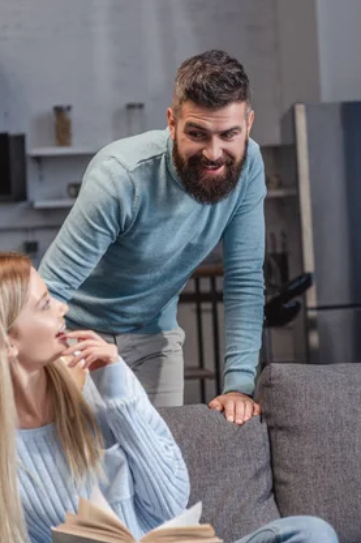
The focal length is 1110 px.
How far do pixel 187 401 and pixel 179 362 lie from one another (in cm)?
522

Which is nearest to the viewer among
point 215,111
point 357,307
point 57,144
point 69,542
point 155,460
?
point 69,542

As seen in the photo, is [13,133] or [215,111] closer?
[215,111]

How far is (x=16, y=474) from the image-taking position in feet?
6.58

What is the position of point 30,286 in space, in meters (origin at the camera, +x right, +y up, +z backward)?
(-0.28, -0.03, -2.05)

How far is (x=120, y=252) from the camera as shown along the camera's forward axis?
2.82 meters

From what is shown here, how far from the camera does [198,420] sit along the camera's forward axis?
8.43ft

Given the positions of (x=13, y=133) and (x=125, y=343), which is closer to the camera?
(x=125, y=343)

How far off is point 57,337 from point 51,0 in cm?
694

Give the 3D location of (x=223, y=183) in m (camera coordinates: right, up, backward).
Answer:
(0.10, 0.21, -2.62)

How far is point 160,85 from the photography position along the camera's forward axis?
867 centimetres

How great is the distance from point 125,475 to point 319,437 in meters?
0.65

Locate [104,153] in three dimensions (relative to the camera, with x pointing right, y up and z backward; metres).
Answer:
(-0.19, 0.29, -2.78)

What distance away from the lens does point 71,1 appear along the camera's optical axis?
8.61 m

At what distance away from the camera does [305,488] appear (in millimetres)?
2537

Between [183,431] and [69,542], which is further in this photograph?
[183,431]

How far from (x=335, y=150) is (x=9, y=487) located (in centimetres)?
471

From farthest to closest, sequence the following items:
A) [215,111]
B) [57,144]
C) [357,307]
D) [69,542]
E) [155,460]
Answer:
[57,144], [357,307], [215,111], [155,460], [69,542]

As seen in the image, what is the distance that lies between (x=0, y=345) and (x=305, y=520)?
2.08ft

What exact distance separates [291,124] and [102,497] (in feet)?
16.2

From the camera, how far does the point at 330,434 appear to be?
101 inches

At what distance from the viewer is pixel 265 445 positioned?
2.59 m

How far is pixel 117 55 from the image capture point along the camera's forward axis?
864cm
